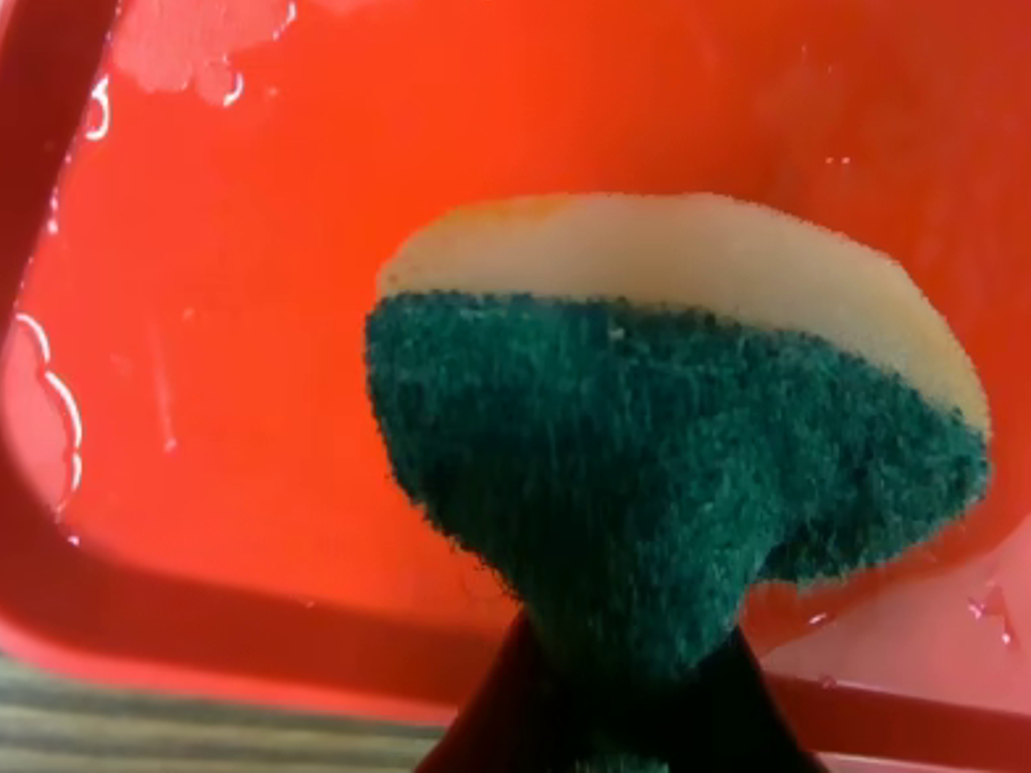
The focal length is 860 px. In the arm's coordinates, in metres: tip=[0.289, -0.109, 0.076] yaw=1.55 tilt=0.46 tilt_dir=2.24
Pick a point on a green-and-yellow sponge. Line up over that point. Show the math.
Green-and-yellow sponge: pixel (669, 419)
Spot straight below the gripper: (472, 397)
Error right in the image ≈ -0.005 m (measured parallel to the ground, though from here the point appears right of the landing spot)
Error up in the image ≈ 0.028 m (measured parallel to the ground, though from here the point appears below the landing spot)
Image right, in the arm's axes = (cos(yaw), sin(yaw)) = (cos(1.55), sin(1.55)) = (0.021, 1.000)
Image up, in the arm's axes = (-sin(yaw), cos(yaw)) = (-1.000, 0.021)
Move = error right × image right + error up × image up = -0.005 × (0.021, 1.000) + 0.028 × (-1.000, 0.021) = (-0.028, -0.004) m
Goal = tip + move = (0.289, -0.109) + (-0.028, -0.004) = (0.261, -0.113) m
Distance to move = √((-0.028)² + (-0.004)²) = 0.028 m
Lined up to begin with (within 0.02 m)? 0.028 ≥ 0.02, so no
